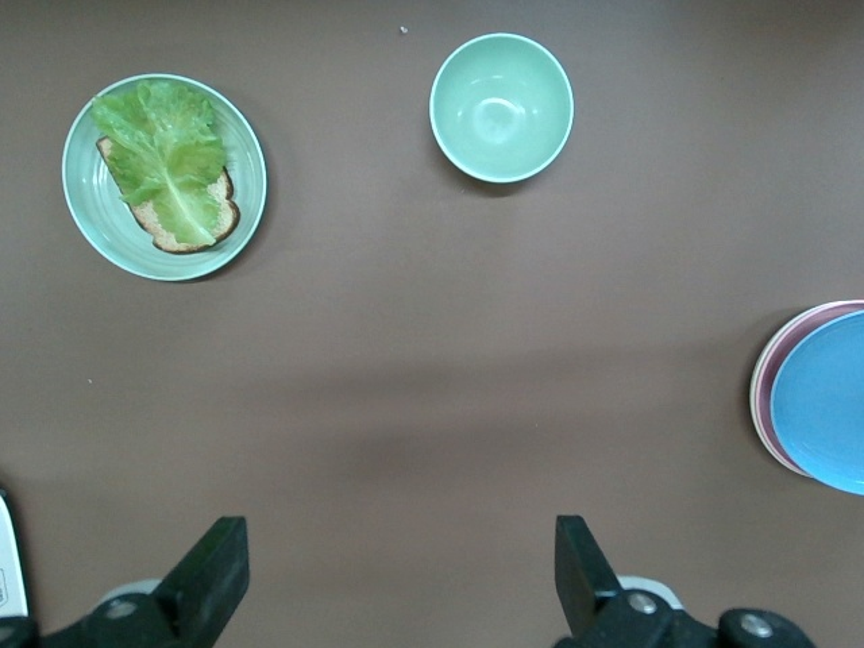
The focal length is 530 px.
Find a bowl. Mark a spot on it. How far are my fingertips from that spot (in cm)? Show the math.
Where the fingertips would meet: pixel (403, 527), depth ≈ 16.4 cm
Bowl: pixel (501, 107), depth ≈ 52.5 cm
Forward = object depth − fingertip depth = 52.5 − 16.4 = 36.1 cm
Right of the fingertips ≈ 7.6 cm
Down from the fingertips ≈ -28.6 cm
Total distance = √(forward² + right² + down²) = √(36.1² + 7.6² + (-28.6)²) = 46.7 cm
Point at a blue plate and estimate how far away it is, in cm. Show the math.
Location: (825, 405)
Opposite edges: (817, 328), (817, 479)
Size in the image = 479 − 328 = 151 px
Physical size ≈ 16.4 cm
Depth = focal length × physical size ÷ size in the image = 530 × 16.4 ÷ 151 = 57.6 cm
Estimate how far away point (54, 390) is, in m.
0.564
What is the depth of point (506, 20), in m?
0.531
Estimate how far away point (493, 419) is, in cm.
57.5
